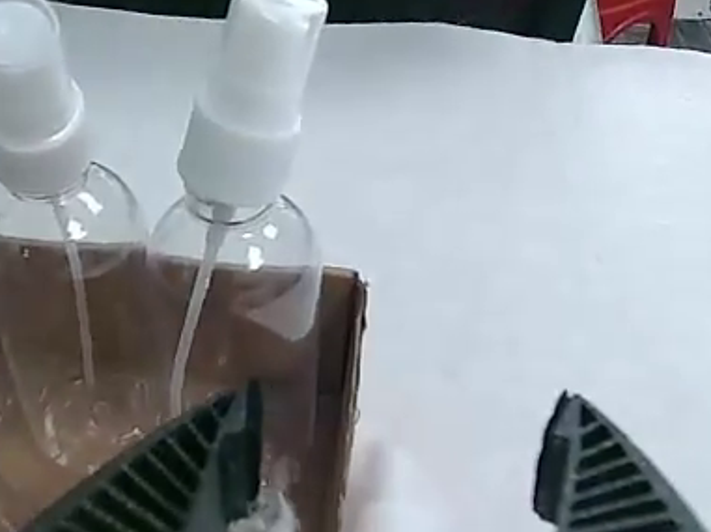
In terms of depth, which comes first from the camera: point <15, 150> or point <476, 437>?

point <15, 150>

Estimate the camera's range to point <413, 32>.

approx. 17.9 inches

Need the farther of point <327, 215> and point <56, 447> from the camera.

point <327, 215>

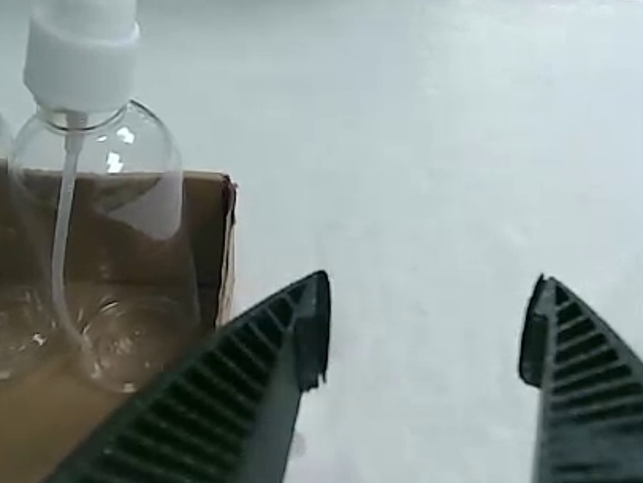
In terms of depth, which comes first from the camera: point <642, 173> or point <456, 479>?

point <456, 479>

Estimate the camera's range to point <106, 146>.

approx. 6.4 inches

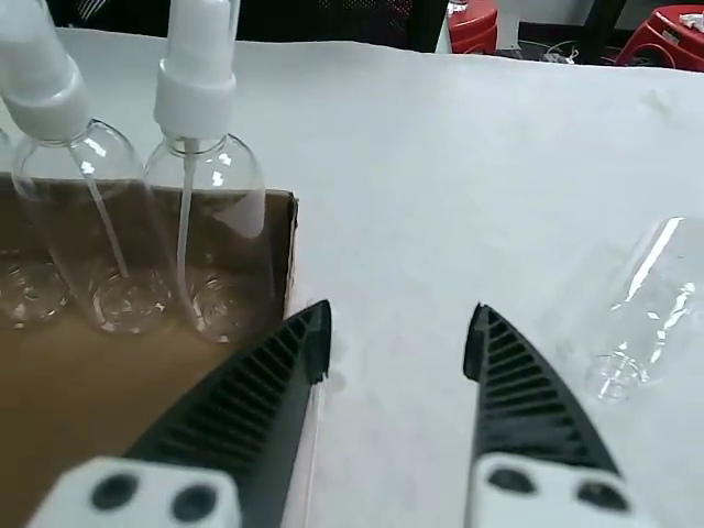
In terms of depth, which comes first from the camera: the bottle seen at <647, 309> or point <602, 198>?

the bottle seen at <647, 309>

Estimate the camera's range to point <381, 371>.

approx. 9.1 inches

